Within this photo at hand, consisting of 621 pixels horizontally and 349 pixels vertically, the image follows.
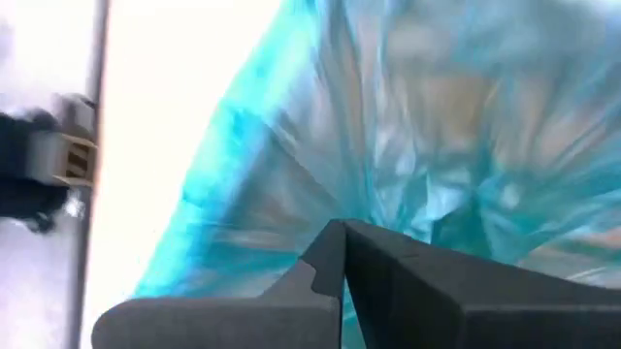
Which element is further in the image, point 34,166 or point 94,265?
point 94,265

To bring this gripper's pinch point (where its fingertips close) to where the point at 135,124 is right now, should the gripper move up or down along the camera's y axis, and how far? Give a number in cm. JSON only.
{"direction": "up", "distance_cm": 7.5}

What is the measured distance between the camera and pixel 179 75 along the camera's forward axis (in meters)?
0.336

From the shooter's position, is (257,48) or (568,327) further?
(257,48)

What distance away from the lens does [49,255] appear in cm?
34.0

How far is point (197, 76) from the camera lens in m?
0.334

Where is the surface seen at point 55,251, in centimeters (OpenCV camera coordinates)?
(-27.9, 8.2, 33.9)

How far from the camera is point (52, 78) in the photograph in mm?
349

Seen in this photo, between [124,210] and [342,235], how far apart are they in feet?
1.053

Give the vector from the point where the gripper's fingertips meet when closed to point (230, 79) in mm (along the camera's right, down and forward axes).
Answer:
(-96, -120, 221)

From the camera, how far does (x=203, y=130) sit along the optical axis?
0.330m

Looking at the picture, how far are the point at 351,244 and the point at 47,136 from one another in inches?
13.36

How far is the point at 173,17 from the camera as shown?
1.114ft

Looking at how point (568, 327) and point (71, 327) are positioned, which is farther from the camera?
point (71, 327)

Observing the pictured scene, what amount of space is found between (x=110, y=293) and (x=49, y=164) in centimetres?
14.5

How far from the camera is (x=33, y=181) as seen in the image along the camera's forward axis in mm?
303

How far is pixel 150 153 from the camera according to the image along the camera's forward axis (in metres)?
0.334

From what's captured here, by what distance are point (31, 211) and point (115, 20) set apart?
8.79 inches

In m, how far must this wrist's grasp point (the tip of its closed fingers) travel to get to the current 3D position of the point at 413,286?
0.051

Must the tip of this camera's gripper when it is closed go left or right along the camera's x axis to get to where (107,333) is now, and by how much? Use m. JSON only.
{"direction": "left", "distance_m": 0.036}

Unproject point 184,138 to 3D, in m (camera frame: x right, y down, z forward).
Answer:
(-0.134, -0.041, 0.332)

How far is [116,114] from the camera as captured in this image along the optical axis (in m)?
0.339

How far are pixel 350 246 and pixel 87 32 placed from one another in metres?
0.416

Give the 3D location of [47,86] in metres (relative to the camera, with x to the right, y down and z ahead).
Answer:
(-0.297, -0.101, 0.349)

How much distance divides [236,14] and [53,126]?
215 mm

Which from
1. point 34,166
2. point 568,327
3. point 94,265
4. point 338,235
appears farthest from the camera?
point 94,265

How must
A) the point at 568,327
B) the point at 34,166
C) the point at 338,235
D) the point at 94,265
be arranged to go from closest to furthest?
the point at 568,327 < the point at 338,235 < the point at 34,166 < the point at 94,265
